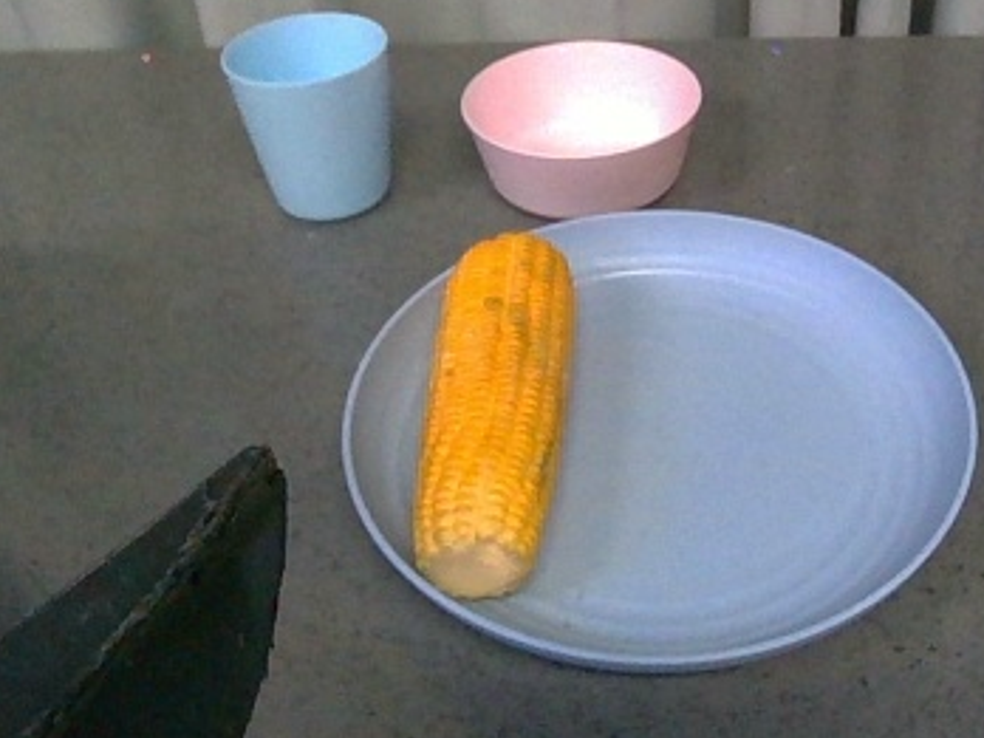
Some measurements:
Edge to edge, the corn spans two inches.
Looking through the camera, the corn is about fifteen inches away.
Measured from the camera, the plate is seventeen inches away.
